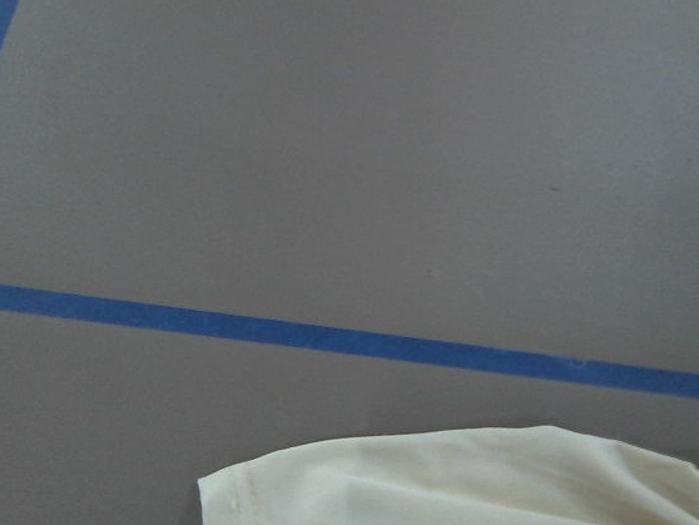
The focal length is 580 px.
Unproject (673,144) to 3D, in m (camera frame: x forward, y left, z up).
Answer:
(0.273, -0.150, 0.054)

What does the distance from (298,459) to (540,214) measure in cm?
14.4

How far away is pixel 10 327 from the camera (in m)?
0.22

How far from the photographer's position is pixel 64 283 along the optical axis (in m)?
0.23

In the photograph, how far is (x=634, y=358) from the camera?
23.6cm

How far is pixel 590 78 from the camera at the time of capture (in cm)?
28.2

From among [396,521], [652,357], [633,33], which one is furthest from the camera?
[633,33]

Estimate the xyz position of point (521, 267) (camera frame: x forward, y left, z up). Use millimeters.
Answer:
(245, -72, -2)

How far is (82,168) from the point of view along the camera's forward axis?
0.24m

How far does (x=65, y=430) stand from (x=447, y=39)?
0.24m

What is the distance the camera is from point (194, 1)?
278 millimetres

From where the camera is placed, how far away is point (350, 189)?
25.1cm

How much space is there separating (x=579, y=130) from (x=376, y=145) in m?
0.10

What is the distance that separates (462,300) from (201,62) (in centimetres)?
15.9

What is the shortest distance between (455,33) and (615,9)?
86mm

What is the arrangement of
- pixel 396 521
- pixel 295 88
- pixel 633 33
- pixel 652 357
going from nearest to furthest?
1. pixel 396 521
2. pixel 652 357
3. pixel 295 88
4. pixel 633 33

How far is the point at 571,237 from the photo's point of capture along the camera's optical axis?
0.827 ft

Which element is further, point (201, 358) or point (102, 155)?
point (102, 155)

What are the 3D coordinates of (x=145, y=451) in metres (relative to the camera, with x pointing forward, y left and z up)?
(0.208, 0.073, -0.068)

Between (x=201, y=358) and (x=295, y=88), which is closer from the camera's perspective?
(x=201, y=358)

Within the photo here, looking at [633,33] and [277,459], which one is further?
[633,33]

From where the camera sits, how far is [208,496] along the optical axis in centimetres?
19.8

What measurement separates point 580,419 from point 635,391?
0.03 metres
